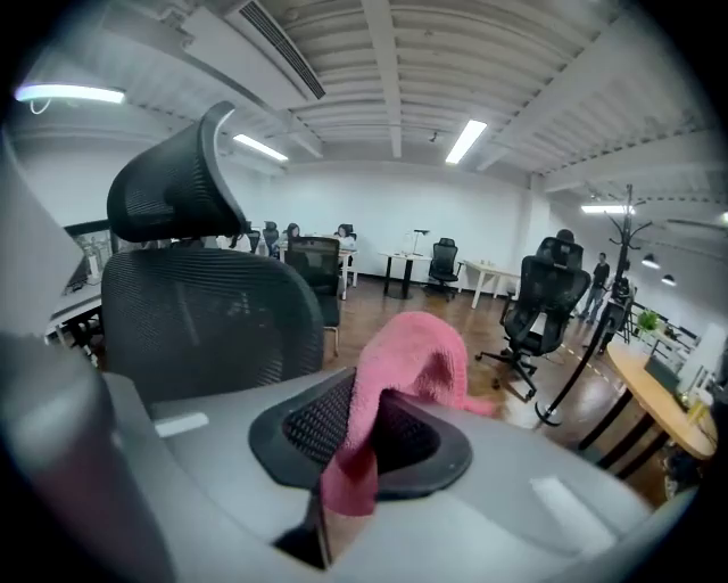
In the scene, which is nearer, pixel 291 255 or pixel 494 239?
pixel 291 255

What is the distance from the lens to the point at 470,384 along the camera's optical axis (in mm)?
1173

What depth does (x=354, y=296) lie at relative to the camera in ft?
9.143

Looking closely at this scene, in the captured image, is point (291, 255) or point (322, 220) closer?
point (291, 255)

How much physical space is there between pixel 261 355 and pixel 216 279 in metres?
0.078

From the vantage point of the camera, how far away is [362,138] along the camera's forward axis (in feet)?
8.863

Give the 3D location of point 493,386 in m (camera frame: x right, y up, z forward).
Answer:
(1.073, -0.832, 1.116)

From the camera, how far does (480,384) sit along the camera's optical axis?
45.71 inches

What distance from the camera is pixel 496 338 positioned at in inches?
70.65

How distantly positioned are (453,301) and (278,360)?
3281mm

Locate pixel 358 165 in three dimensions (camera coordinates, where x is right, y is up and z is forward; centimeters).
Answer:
(-11.3, 247.1, 307.4)

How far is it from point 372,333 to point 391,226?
228.7 centimetres

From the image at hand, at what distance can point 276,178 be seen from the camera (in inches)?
136.64

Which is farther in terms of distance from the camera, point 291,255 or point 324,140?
point 324,140

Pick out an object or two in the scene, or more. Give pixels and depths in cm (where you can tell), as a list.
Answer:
- backrest [205,314]: 11.9 cm
- cloth [414,358]

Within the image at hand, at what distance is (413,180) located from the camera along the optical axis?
2.956m

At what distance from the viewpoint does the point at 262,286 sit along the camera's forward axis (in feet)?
0.397

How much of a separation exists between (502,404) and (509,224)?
3356 mm
